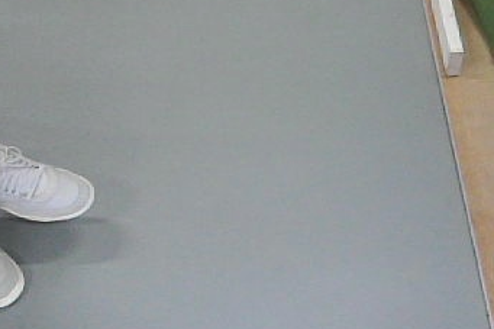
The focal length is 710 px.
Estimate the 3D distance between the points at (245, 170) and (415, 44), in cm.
57.2
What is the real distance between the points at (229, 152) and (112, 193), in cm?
27.0
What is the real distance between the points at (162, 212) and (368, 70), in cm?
61.8
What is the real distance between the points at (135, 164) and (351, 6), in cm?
73.2
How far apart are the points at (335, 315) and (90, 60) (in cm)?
89.6
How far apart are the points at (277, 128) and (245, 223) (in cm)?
26.0
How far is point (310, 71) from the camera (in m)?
1.77
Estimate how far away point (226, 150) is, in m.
1.61
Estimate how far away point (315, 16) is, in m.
1.91
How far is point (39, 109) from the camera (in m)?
1.70
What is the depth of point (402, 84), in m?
1.72
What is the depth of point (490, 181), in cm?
152.6
